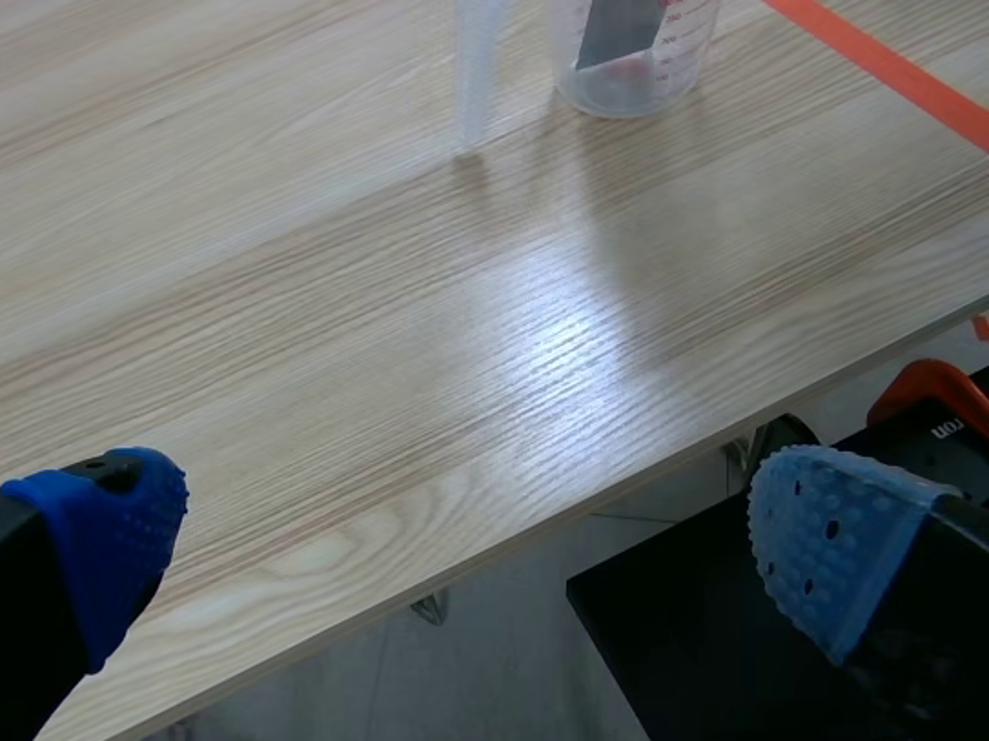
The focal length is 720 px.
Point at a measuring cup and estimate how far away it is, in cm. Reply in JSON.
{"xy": [627, 55], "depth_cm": 32.9}
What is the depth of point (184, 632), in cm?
27.2
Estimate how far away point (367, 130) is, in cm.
39.6
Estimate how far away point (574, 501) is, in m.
0.27
